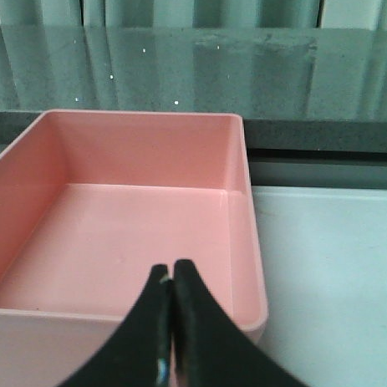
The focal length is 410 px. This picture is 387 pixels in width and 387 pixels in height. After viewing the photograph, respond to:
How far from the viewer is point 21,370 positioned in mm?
256

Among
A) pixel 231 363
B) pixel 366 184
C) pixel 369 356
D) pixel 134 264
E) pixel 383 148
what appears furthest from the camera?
pixel 366 184

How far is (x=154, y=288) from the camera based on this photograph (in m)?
0.10

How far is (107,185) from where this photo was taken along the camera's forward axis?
0.54 m

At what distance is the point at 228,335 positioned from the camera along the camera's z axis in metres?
0.08

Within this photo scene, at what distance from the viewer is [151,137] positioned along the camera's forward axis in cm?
50.3

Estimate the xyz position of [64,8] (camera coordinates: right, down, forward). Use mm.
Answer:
(-328, -471, 1026)

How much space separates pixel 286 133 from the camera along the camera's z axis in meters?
0.51

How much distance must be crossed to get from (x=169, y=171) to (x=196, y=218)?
0.08m

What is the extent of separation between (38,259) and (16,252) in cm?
2.4

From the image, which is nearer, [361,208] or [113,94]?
[361,208]

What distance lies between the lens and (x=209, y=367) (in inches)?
2.66

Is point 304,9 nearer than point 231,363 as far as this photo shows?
No

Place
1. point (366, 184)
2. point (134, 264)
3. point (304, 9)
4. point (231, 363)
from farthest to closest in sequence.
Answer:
point (304, 9) → point (366, 184) → point (134, 264) → point (231, 363)

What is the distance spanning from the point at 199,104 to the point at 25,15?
0.78 meters

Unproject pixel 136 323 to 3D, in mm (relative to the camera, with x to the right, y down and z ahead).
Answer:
(-11, 26, 82)

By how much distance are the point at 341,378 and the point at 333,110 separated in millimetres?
328

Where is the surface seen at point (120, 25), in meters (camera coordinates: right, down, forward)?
(-0.189, -0.436, 1.052)

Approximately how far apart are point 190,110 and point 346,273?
0.26 metres

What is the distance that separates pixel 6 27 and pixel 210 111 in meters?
0.75

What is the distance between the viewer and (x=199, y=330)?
79mm

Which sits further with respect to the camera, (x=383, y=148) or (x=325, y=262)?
(x=383, y=148)

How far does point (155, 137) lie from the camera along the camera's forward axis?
0.50 meters
